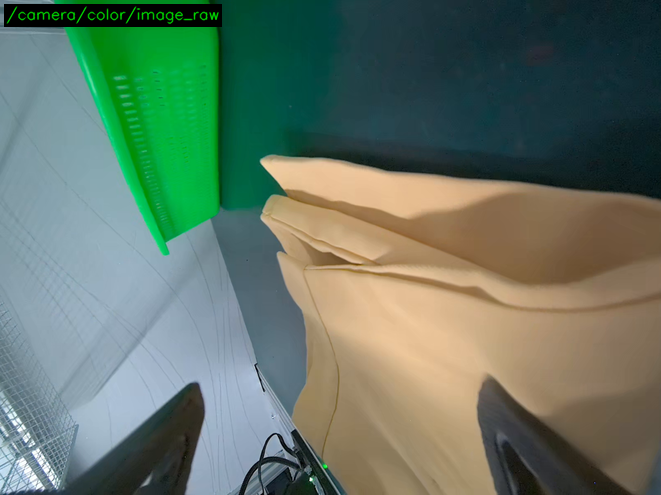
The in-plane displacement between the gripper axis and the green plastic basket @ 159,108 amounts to fourteen centimetres to the left and eight centimetres up.
